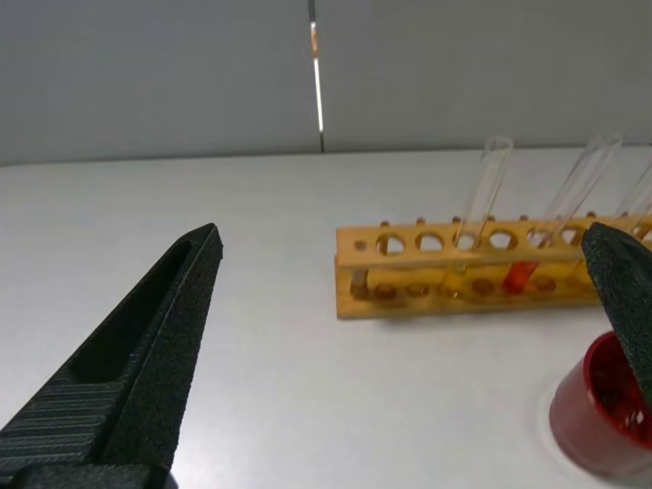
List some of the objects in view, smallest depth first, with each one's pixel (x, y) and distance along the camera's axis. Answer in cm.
- glass test tube: [497, 151]; 28.2 cm
- glass test tube: [599, 151]; 28.9 cm

